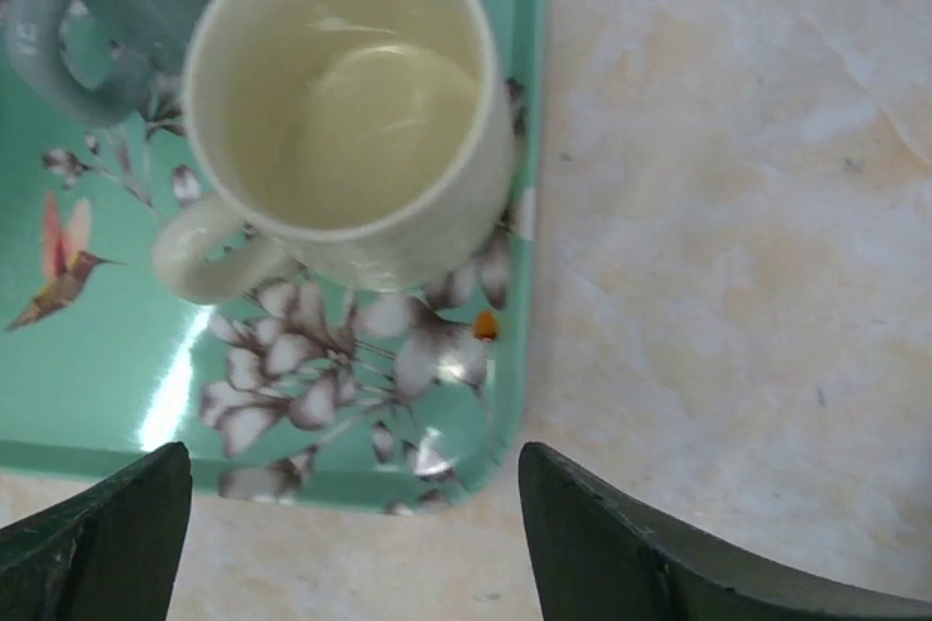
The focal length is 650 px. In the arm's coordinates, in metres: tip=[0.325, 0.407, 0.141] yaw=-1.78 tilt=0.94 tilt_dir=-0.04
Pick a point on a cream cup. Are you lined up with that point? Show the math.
Cream cup: pixel (351, 135)
Going straight down, the gripper lands at: (423, 430)
Error right in the picture ≈ -0.028 m
Error up in the picture ≈ 0.119 m
Picture right, in the arm's axes = (cos(yaw), sin(yaw)) = (cos(-1.78), sin(-1.78)) = (-0.208, -0.978)
Picture up, in the arm's axes = (-sin(yaw), cos(yaw)) = (0.978, -0.208)
Move = error right * picture right + error up * picture up = -0.028 * (-0.208, -0.978) + 0.119 * (0.978, -0.208) = (0.122, 0.003) m
Goal = tip + move = (0.325, 0.407) + (0.122, 0.003) = (0.447, 0.410) m
Length of the move = sqrt(0.122^2 + 0.003^2) = 0.122 m
Lined up (within 0.02 m)? 0.122 >= 0.02, so no
